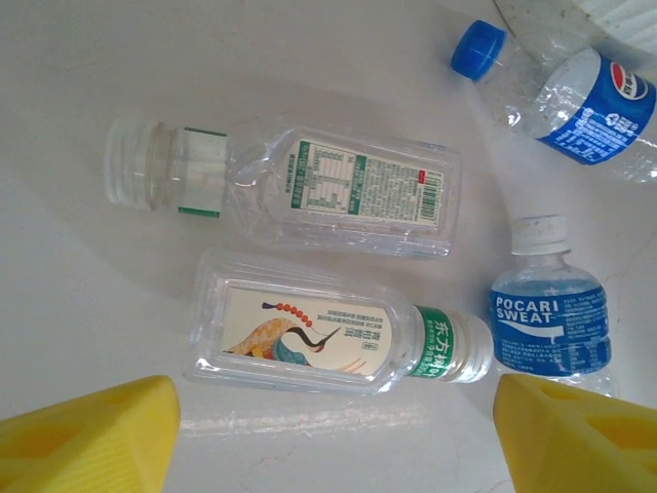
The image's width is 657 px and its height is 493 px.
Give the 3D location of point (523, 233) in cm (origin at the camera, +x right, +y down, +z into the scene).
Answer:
(11.4, -0.7, 23.6)

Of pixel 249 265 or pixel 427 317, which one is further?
pixel 427 317

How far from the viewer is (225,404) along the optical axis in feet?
0.724

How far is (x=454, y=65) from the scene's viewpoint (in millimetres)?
244

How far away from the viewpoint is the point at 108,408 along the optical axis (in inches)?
2.94

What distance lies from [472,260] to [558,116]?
0.099m

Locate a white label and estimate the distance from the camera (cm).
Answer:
(309, 185), 17.3 cm

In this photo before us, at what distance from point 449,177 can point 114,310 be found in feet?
0.584

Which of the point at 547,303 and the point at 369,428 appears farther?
the point at 369,428

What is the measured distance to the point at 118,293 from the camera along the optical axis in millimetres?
204

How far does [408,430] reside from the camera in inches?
10.01

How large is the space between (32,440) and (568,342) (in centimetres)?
23.3

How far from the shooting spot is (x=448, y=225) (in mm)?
191

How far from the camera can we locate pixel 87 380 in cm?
20.1

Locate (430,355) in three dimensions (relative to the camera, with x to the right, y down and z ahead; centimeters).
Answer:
(5.2, 5.6, 20.5)

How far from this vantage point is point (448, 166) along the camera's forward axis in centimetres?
18.9

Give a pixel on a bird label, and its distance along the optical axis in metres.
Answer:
(309, 344), 0.173 metres

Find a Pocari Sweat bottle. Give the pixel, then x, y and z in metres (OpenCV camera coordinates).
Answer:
(549, 313), at (0.120, 0.037, 0.218)

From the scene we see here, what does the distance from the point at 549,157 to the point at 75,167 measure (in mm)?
294

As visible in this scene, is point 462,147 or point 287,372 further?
point 462,147

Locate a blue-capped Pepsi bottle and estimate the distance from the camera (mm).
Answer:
(575, 98), 226 mm
